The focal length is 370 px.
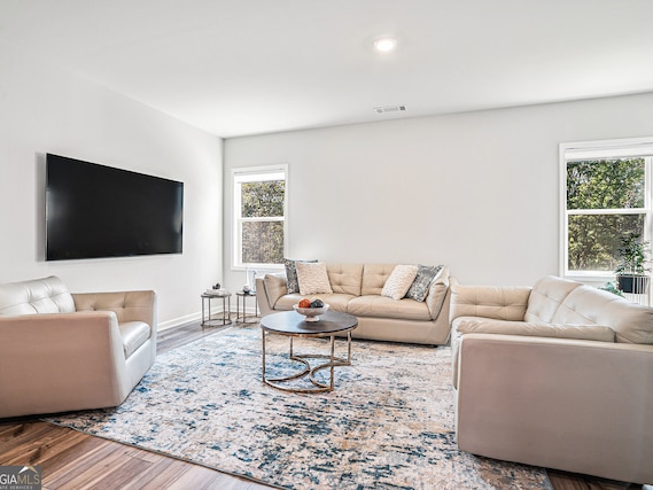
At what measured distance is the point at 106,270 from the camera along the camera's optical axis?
3.95 metres

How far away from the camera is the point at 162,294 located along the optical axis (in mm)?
4688

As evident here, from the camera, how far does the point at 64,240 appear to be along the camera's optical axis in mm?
3483

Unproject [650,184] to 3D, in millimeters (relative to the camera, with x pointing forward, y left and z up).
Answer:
(3962, -3535, 664)

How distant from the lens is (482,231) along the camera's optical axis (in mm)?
4498

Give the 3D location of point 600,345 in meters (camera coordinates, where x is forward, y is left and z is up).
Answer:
(1.65, -1.24, -0.46)

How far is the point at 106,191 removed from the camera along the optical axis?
12.6 ft

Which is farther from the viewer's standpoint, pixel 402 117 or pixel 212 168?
pixel 212 168

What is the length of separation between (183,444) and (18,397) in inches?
42.5

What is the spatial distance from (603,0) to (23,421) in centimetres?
457

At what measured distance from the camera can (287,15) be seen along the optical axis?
262cm

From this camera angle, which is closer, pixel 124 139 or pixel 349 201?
pixel 124 139

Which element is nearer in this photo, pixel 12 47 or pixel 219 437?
pixel 219 437

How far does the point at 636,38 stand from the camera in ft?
9.31

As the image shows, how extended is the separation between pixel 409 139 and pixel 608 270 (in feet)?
9.12

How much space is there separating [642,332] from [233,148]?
5393 millimetres

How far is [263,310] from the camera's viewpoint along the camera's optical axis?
4512 millimetres

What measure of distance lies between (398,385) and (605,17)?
10.0 feet

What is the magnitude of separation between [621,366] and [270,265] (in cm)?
456

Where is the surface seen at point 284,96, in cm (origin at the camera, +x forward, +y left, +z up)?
(413, 47, 164)

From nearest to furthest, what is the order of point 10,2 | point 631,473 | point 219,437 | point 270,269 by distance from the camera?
point 631,473 < point 219,437 < point 10,2 < point 270,269

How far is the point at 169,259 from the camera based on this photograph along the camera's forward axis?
4792 mm

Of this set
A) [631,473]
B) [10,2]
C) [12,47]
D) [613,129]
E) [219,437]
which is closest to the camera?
[631,473]
